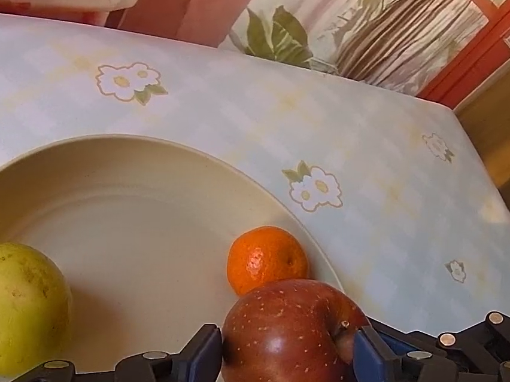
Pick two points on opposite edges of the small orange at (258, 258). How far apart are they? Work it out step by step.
Real size ≈ 3.6 cm
Endpoints: (226, 267), (301, 247)
Size in pixels = √((301 - 226)² + (267 - 247)²) = 78 px
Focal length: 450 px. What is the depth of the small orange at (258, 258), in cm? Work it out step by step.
Distance from the camera = focal length × real size / size in pixels = 450 × 3.6 / 78 = 20.8 cm
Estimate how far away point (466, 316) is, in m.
0.319
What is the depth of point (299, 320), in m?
0.147
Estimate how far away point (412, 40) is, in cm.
49.4
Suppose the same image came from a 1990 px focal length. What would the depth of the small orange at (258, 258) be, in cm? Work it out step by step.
Distance from the camera = focal length × real size / size in pixels = 1990 × 3.6 / 78 = 91.8 cm
